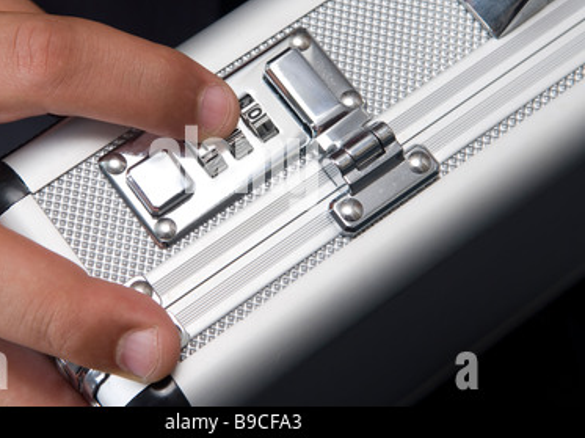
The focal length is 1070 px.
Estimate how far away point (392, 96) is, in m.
0.288
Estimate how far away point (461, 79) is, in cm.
28.8
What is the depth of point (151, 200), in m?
0.278
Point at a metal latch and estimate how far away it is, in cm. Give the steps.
Location: (347, 135)
Edges: (287, 49), (397, 203)
Size in the image = sqrt((397 - 287)^2 + (203 - 49)^2) = 189 px
Real size: about 5.0 cm
Depth = focal length * real size / size in the image = 1070 * 5.0 / 189 = 28.3 cm
